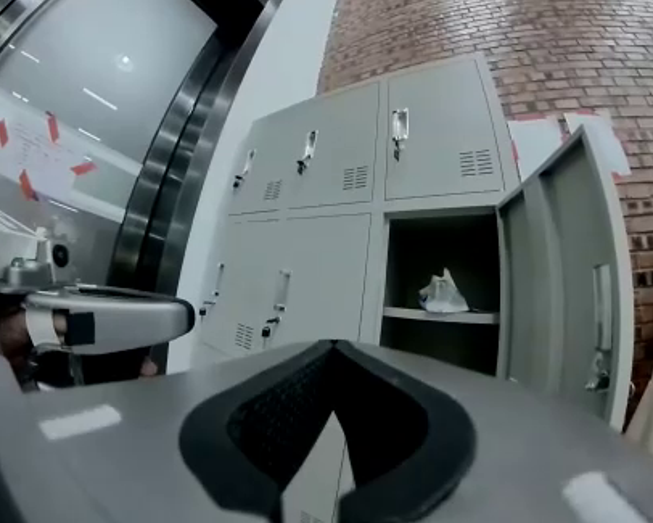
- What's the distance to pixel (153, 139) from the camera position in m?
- approx. 0.789 m
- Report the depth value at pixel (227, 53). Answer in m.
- approx. 0.864 m
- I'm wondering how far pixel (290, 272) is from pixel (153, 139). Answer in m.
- approx. 0.800 m
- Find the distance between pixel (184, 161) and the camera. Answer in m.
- approx. 0.760 m
